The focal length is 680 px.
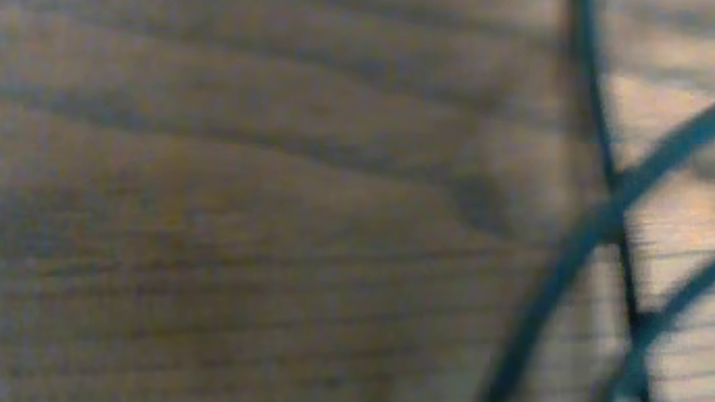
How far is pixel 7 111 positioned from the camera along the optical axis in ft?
0.346

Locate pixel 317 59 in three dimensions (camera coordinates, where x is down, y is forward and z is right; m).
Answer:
(-0.023, 0.116, -0.006)

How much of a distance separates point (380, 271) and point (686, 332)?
6.5 cm

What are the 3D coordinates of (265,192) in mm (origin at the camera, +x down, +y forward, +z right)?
(-1, 113, -15)

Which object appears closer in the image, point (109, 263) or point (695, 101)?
point (109, 263)

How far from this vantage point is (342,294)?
0.114 meters

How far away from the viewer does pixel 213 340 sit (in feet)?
0.360

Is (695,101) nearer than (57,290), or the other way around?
(57,290)

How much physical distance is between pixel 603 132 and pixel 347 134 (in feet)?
0.164

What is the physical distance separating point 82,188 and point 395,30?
0.056 metres

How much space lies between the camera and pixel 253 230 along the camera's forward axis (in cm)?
11.2

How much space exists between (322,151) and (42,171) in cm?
4.2

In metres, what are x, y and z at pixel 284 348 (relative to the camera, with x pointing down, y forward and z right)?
(0.024, 0.112, -0.012)

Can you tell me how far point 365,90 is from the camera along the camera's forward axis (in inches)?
4.61

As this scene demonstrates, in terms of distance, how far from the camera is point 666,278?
0.422 feet

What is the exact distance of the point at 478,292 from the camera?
0.393 feet

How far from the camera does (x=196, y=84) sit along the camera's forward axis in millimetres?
111

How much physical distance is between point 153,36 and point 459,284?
0.211 feet

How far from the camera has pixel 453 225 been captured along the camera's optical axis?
0.119m

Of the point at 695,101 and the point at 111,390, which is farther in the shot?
the point at 695,101
